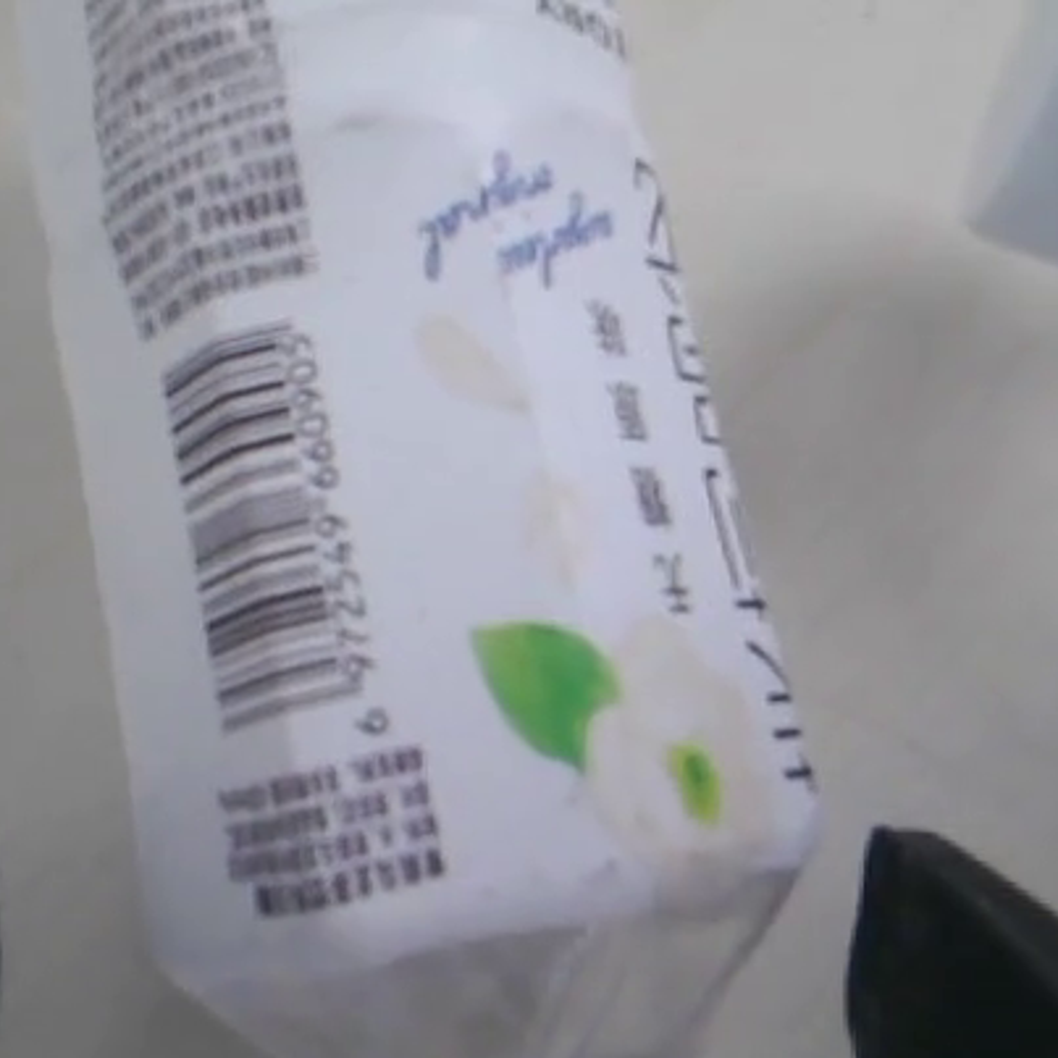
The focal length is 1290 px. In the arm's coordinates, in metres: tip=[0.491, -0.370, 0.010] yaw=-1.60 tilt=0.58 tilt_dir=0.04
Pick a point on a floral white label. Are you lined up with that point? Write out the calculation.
Floral white label: at (431, 526)
Where the gripper would land: (443, 916)
Error right in the image ~ -0.001 m
Error up in the image ~ 0.031 m
Image right, in the arm's axes = (cos(yaw), sin(yaw)) = (cos(-1.60), sin(-1.60)) = (-0.029, -1.000)
Image up, in the arm's axes = (-sin(yaw), cos(yaw)) = (1.000, -0.029)
Move = error right * image right + error up * image up = -0.001 * (-0.029, -1.000) + 0.031 * (1.000, -0.029) = (0.031, 0.000) m
Goal = tip + move = (0.491, -0.370) + (0.031, 0.000) = (0.522, -0.370) m
Distance to move = sqrt(0.031**2 + 0.000**2) = 0.031 m
Lined up (within 0.02 m)? 0.031 >= 0.02, so no
